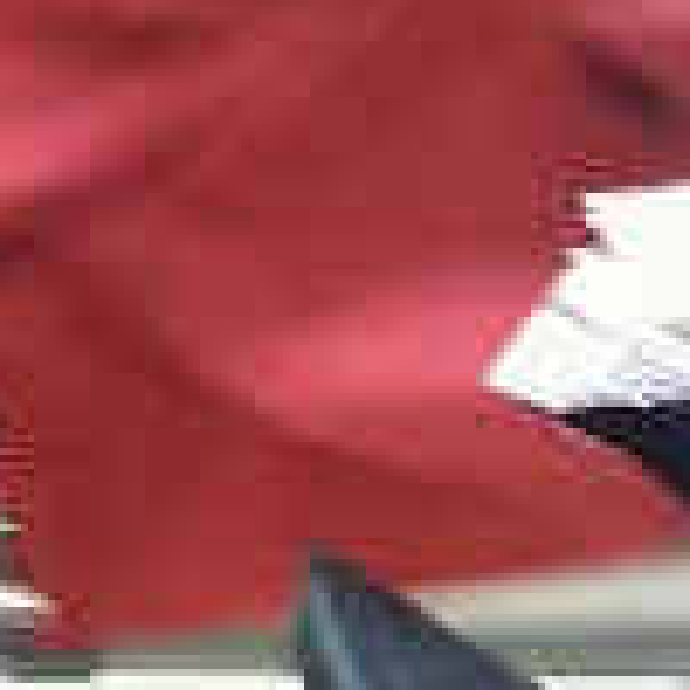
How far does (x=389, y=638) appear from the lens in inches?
5.43

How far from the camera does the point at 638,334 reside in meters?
0.34

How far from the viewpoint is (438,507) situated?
0.36m

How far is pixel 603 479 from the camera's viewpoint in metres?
0.34

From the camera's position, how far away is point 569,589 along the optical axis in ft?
1.15

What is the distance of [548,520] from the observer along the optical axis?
348 mm

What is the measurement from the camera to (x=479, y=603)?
362 mm

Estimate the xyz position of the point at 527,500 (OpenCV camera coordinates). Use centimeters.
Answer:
(3.9, 3.3, 34.8)

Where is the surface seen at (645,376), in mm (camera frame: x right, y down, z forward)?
(60, 7, 337)

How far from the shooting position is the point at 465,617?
0.36 meters

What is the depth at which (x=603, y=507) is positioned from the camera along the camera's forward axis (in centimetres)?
34.3
